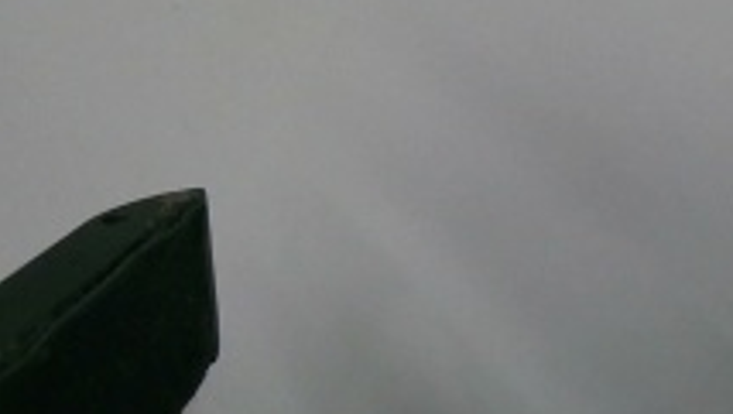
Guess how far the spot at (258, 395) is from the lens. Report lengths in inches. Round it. 5 inches from the camera.
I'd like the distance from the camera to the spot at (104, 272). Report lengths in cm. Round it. Roughly 7 centimeters from the viewpoint.
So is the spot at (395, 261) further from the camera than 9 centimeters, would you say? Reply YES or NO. YES.
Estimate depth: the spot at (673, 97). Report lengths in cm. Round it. The camera is 14 centimeters from the spot at (673, 97).
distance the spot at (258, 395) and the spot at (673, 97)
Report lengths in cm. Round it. ~10 centimeters
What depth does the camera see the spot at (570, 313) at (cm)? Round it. The camera is 12 centimeters from the spot at (570, 313).
